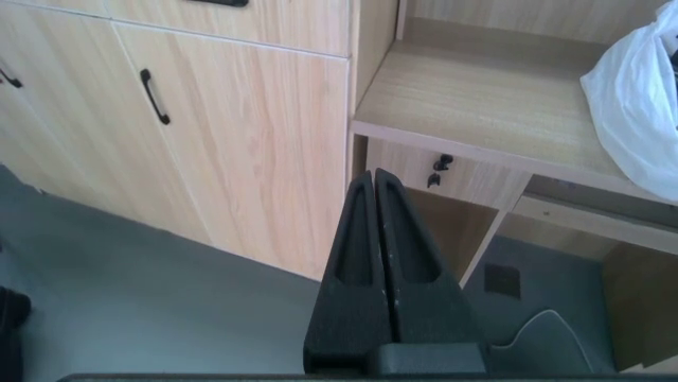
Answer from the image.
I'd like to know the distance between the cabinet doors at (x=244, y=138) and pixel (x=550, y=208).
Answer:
~562 millimetres.
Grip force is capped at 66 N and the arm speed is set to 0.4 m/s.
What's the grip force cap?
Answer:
The grip force is capped at 66 N.
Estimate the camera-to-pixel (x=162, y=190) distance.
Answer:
~888 millimetres.
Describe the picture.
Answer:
A black gripper points toward light wood cabinets with black handles, a desk or shelf with a white plastic bag on it, and a grey floor.
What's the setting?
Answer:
A room with light wood cabinets and a grey floor
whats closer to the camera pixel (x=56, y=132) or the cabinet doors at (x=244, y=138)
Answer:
The cabinet doors at (x=244, y=138).
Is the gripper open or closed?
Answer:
The gripper is closed, with its two black fingers together.
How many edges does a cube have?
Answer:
Twelve edges
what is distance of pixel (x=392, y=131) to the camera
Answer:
~553 millimetres.
